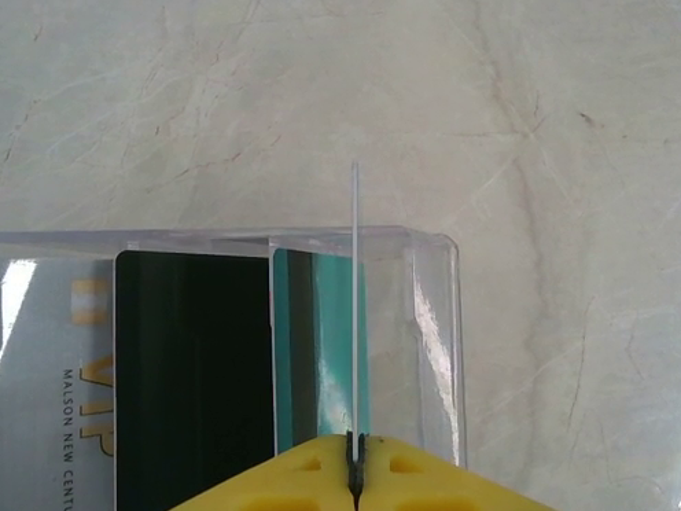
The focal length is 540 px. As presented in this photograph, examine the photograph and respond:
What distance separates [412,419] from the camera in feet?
0.57

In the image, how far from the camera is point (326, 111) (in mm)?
186

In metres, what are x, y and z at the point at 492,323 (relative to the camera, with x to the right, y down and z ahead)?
(0.050, 0.022, 0.176)

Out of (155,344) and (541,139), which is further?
(541,139)

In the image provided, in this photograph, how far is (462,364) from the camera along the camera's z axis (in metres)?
0.17

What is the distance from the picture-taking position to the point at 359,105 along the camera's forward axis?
0.608 ft

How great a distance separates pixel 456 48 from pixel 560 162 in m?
0.05

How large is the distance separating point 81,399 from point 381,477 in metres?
0.09

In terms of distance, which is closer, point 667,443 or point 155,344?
point 155,344

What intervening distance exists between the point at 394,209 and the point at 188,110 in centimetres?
8.0

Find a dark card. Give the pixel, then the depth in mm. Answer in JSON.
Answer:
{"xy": [191, 374], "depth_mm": 131}

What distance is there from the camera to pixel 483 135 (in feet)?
0.59

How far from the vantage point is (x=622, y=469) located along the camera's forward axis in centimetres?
16.9

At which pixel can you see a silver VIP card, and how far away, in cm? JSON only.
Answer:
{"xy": [40, 401], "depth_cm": 12.6}

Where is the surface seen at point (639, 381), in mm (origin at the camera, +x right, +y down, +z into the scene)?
(97, 41, 170)

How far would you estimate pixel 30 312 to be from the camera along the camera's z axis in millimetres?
127

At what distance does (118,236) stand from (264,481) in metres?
0.14

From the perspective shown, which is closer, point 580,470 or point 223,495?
point 223,495

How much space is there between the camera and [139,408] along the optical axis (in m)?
0.12
